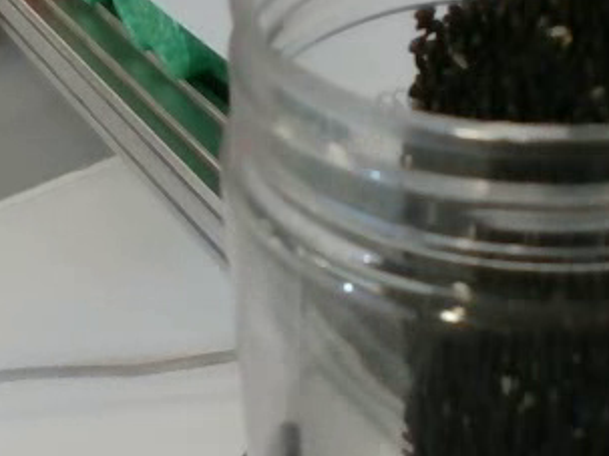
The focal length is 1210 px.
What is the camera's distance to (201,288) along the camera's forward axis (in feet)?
2.615

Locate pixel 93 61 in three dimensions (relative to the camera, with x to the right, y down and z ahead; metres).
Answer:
(-0.160, -0.127, 0.918)

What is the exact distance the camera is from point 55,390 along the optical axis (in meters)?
0.735

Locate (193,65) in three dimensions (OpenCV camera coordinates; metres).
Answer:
(-0.077, -0.114, 0.846)

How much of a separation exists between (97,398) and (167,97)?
0.776ft

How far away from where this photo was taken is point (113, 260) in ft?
2.714

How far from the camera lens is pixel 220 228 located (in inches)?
30.07

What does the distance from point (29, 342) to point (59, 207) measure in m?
0.142

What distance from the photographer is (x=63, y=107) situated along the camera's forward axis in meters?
0.985

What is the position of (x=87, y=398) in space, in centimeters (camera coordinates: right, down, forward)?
(-13.2, 10.4, 72.8)

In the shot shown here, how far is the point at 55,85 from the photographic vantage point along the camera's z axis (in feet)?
3.260

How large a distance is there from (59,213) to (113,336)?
14.5cm

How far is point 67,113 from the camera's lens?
3.205 ft

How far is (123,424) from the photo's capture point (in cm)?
71.1

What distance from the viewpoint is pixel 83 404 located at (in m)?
0.723
